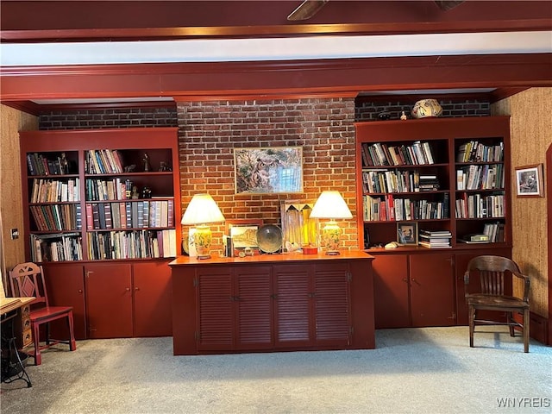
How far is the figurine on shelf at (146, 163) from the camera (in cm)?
516.8
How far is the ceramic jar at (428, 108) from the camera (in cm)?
506.6
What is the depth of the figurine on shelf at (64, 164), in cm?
505.1
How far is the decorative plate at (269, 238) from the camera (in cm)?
485.9
